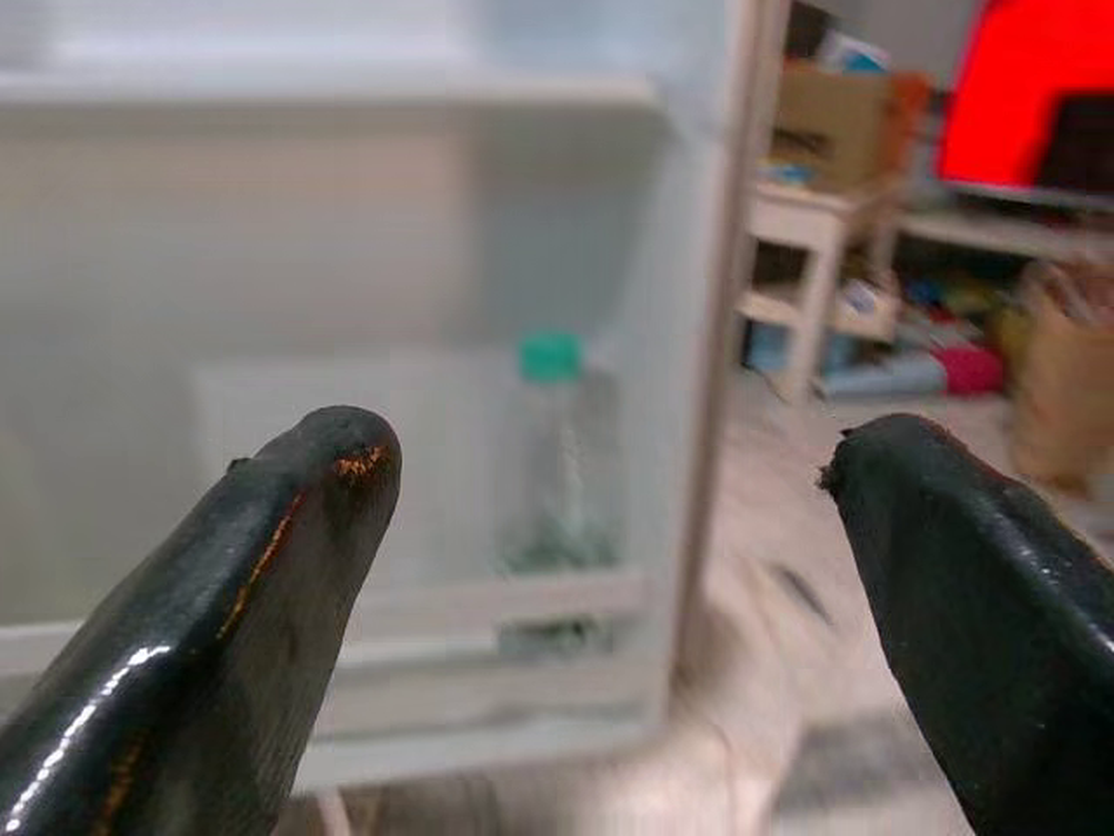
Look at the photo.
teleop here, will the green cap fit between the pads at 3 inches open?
yes
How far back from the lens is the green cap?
about 12.9 inches
